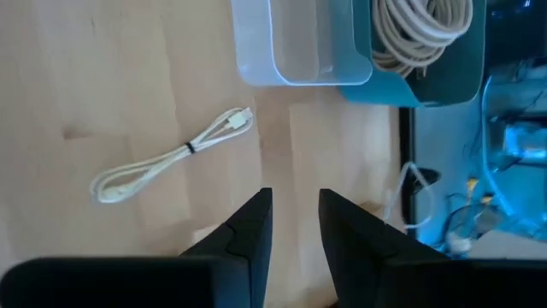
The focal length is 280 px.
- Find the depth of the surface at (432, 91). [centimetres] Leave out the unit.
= 41.6
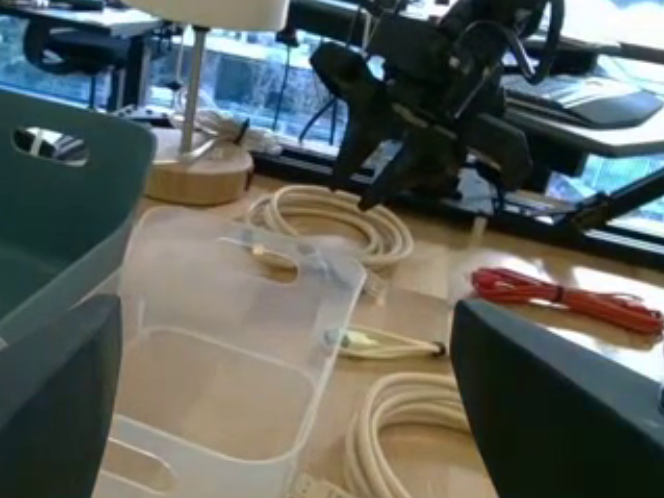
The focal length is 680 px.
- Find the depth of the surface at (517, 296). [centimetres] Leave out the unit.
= 58.6
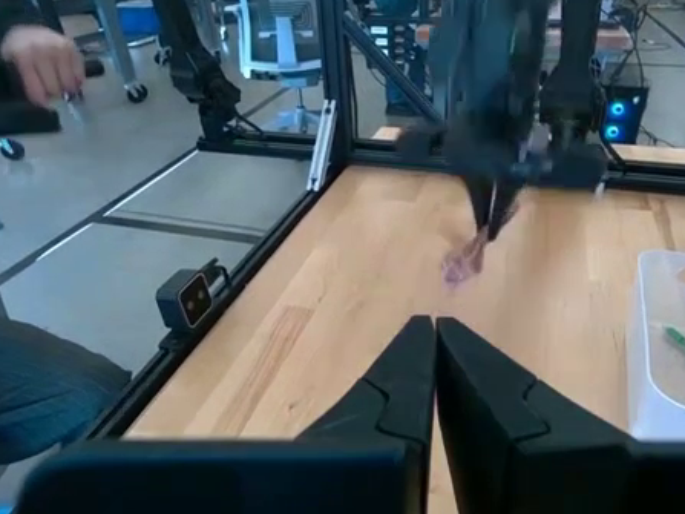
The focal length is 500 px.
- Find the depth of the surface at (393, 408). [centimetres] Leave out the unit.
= 6.5
